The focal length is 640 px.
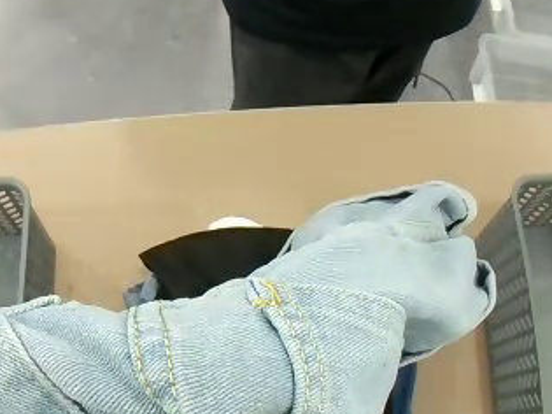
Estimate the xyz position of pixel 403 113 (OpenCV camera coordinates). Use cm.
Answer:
(14.5, -10.6, 70.1)

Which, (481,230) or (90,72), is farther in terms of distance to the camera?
(90,72)

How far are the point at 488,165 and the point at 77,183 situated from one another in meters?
0.45

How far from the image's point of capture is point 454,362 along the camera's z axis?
0.61 meters

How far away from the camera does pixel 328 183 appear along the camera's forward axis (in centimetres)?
66.5

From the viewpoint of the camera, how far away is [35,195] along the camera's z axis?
0.64 meters

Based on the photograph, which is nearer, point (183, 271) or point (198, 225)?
point (183, 271)

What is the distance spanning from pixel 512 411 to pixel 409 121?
1.076 ft

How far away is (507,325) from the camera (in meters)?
0.56

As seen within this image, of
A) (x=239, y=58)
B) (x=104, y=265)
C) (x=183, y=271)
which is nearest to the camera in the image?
(x=183, y=271)

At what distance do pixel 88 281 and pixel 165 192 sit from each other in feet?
0.40

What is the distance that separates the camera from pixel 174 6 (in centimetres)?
180.9

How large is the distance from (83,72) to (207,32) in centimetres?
37.4

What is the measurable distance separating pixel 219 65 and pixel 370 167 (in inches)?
45.44

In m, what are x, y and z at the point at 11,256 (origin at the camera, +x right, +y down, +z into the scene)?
(-0.269, 0.049, 0.607)

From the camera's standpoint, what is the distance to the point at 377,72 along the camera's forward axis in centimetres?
91.5

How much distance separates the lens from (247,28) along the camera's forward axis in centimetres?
82.4

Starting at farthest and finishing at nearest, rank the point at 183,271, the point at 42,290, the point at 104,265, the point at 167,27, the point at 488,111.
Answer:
the point at 167,27 > the point at 488,111 > the point at 104,265 > the point at 42,290 > the point at 183,271

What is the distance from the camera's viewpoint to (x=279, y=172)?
0.67m

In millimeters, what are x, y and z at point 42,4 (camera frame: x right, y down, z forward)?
(-695, -634, 1787)

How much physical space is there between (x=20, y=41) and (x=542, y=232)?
158.9 centimetres

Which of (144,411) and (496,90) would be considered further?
(496,90)

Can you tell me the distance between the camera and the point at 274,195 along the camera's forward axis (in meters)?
0.66
